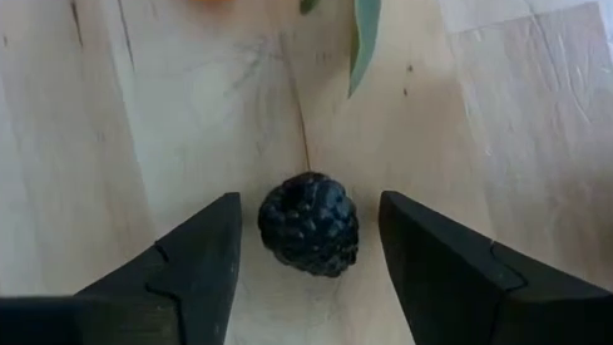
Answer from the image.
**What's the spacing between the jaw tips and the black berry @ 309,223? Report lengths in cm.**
The black berry @ 309,223 is 2.0 centimeters away.

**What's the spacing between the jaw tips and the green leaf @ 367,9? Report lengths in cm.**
The green leaf @ 367,9 is 5.6 centimeters away.

